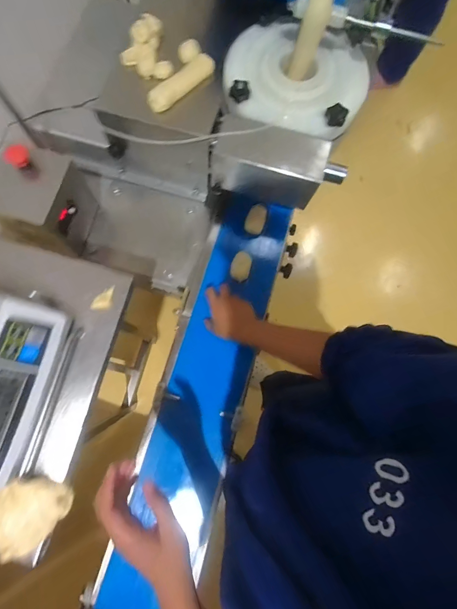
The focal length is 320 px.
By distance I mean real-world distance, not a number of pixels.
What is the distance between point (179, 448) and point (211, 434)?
68 mm

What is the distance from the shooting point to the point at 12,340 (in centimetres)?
39.5

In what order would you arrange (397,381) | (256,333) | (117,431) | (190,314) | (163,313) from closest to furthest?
1. (397,381)
2. (256,333)
3. (190,314)
4. (117,431)
5. (163,313)

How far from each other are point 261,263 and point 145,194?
1.114 ft

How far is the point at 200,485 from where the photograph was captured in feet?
2.000

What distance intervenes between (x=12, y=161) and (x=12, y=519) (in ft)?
1.900

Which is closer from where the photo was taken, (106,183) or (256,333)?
(256,333)

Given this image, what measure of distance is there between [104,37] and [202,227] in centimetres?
45.0

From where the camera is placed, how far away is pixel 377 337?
0.412 meters

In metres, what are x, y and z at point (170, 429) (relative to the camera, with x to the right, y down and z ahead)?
(-0.118, 0.249, 0.625)

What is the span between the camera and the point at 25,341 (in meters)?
0.406

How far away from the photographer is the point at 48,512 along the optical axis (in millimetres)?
419

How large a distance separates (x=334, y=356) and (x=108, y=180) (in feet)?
2.145

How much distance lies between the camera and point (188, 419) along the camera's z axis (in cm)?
63.5

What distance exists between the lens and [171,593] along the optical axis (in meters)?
0.333

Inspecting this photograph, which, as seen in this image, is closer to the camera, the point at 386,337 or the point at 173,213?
the point at 386,337

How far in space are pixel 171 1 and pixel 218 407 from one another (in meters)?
0.894

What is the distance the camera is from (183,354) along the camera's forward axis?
26.25 inches

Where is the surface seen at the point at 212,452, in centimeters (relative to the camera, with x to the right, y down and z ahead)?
(-3.4, 29.1, 62.6)

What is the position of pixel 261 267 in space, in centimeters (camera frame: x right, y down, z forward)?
(7.0, -8.3, 71.4)

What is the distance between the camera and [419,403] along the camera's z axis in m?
0.372

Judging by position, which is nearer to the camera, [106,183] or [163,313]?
[106,183]

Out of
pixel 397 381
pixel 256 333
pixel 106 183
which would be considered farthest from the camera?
pixel 106 183
